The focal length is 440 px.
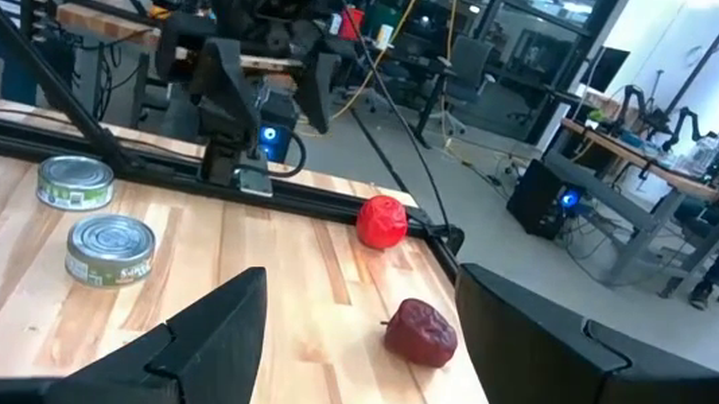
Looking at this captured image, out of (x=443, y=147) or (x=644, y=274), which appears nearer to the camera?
(x=644, y=274)

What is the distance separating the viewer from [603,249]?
11.206ft

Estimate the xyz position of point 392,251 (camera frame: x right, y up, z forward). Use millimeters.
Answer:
(51, -78, 702)

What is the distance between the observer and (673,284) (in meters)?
3.23

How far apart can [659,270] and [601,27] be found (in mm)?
2973

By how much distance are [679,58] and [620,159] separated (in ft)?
5.02

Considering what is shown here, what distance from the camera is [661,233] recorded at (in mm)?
3184

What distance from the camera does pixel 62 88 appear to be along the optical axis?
53.4cm

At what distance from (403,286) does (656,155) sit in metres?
3.27

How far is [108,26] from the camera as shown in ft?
4.52

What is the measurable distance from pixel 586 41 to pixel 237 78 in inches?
222.83

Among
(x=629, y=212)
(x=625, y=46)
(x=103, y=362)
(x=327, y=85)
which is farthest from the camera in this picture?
(x=625, y=46)

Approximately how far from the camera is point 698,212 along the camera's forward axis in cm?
310.2

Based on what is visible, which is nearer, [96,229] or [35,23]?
[96,229]

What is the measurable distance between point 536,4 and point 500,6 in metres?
0.42

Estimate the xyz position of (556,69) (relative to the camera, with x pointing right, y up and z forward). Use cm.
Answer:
(228.8, 154.3, 529.8)

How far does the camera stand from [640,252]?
3046 millimetres

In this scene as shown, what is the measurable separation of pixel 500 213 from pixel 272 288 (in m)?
3.42

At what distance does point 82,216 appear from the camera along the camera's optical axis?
1.648 ft

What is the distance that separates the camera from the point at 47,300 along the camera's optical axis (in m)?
0.38

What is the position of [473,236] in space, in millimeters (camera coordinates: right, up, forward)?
(775, -237, 3069)

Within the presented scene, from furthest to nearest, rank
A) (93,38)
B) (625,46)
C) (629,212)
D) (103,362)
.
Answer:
(625,46) > (629,212) > (93,38) > (103,362)

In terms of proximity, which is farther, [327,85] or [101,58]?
[101,58]
